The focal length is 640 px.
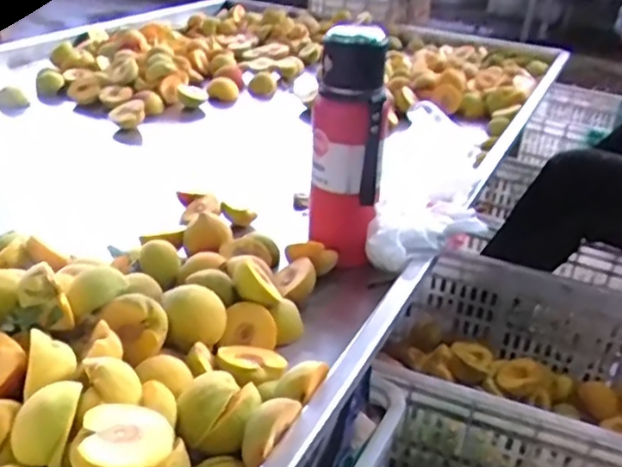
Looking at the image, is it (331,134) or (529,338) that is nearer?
(331,134)

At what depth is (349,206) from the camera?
74.8 centimetres

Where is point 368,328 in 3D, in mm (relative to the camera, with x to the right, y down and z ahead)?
(55, 91, 616)

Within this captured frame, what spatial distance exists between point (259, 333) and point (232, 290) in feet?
0.166

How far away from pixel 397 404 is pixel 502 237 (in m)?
0.561

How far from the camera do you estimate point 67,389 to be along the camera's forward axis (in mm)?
432

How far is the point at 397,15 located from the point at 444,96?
2.479 feet

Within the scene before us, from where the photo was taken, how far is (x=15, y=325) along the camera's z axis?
530mm

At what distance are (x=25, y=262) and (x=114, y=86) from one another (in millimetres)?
698

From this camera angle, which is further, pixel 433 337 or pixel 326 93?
pixel 433 337

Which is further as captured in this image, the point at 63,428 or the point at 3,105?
the point at 3,105

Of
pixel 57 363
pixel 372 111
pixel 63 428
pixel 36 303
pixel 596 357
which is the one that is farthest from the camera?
pixel 596 357

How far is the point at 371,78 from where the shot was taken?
69.7 centimetres

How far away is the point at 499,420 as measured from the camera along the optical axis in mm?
797

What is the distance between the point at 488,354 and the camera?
1.060m

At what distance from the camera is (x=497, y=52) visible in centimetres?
166.1

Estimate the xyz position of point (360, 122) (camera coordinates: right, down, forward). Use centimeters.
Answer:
(5.4, -12.0, 69.8)

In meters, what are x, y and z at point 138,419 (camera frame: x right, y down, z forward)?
(-0.114, 0.123, 0.426)

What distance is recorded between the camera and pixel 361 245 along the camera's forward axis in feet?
2.485

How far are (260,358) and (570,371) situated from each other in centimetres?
74.5

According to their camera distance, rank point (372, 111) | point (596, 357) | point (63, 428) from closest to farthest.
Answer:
point (63, 428), point (372, 111), point (596, 357)

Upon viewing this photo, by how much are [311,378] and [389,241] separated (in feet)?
0.779

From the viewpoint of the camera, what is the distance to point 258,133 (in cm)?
126.2
